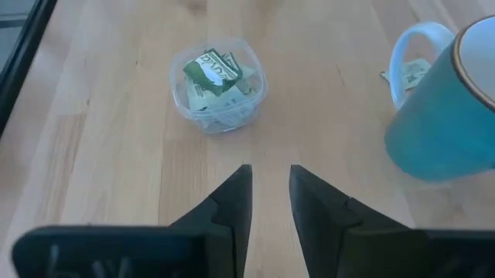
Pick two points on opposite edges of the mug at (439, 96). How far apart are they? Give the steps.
Real size ≈ 13.5 cm
Edge pixels: (439, 24), (439, 181)
Size in the image = 181 - 24 = 157 px
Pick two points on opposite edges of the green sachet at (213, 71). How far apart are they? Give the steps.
Real size ≈ 3.4 cm
Edge pixels: (201, 86), (223, 59)
Size in the image = √((223 - 201)² + (86 - 59)²) = 35 px
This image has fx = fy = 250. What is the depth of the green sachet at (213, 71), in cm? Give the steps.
Distance from the camera = focal length × real size / size in the image = 250 × 3.4 / 35 = 24.3 cm
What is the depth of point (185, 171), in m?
0.251
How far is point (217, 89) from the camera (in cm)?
23.0
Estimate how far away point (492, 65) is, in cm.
15.4
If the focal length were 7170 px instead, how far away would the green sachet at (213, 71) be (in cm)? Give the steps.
Distance from the camera = focal length × real size / size in the image = 7170 × 3.4 / 35 = 696.5 cm
